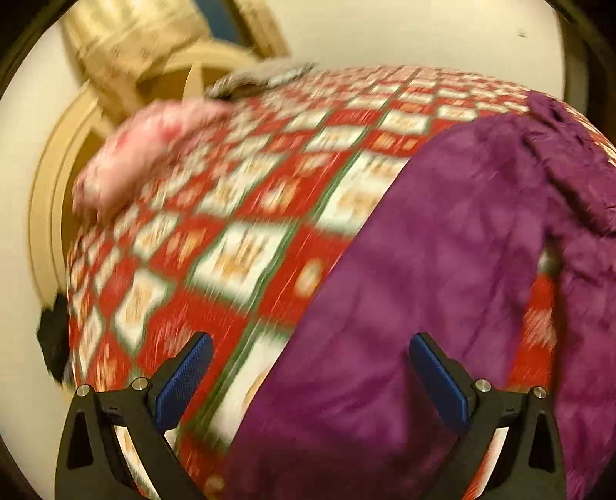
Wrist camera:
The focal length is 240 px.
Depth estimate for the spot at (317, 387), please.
13.0 centimetres
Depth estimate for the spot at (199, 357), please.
9.4 centimetres
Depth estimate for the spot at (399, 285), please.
15.8 centimetres
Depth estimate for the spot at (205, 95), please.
96.2 centimetres
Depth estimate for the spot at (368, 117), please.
40.5 centimetres
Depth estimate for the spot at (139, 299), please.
24.5 centimetres
